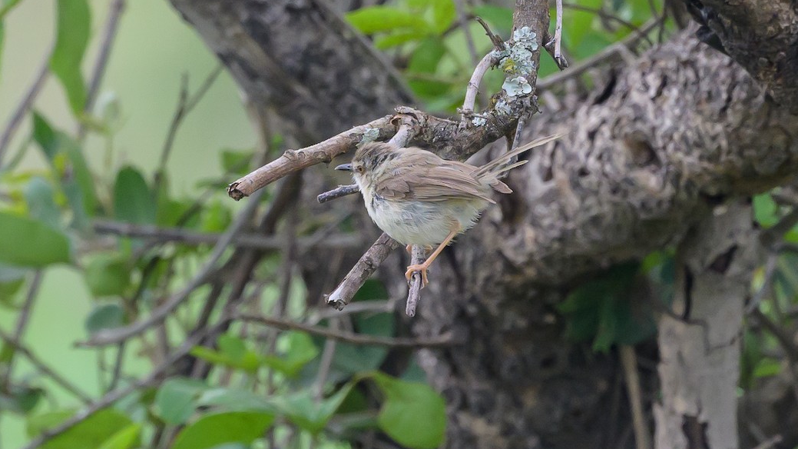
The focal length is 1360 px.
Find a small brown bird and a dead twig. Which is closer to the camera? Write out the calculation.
Small brown bird: pixel (428, 193), depth: about 54.3 cm
Dead twig: pixel (346, 335), depth: about 73.7 cm
Comparison: 54.3 < 73.7
Closer: small brown bird
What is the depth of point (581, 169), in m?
0.684
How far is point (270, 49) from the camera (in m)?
0.751
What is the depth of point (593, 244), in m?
0.698
